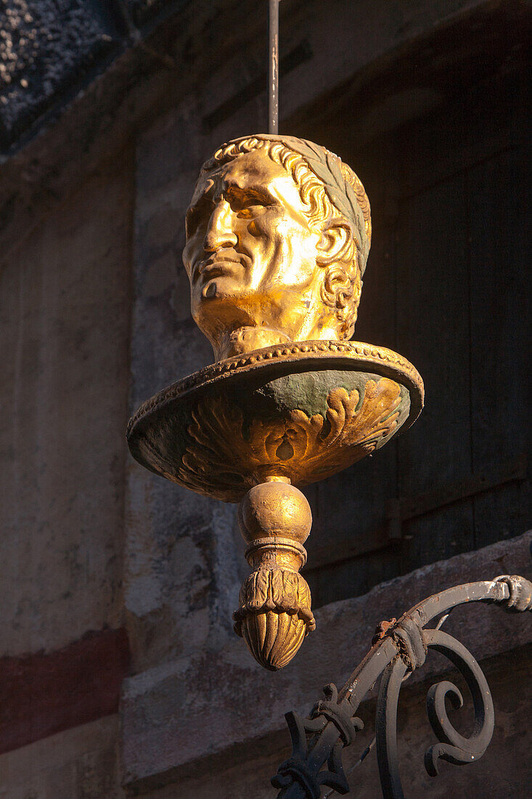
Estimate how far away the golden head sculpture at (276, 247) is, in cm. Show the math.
Opposite edges: (276, 135), (276, 344)
Actual size ~ 31.2 cm
Apparent size = 344 - 135 = 209 px
Focal length ~ 3310 px
Depth = focal length * actual size / apparent size = 3310 * 31.2 / 209 = 494.1 cm
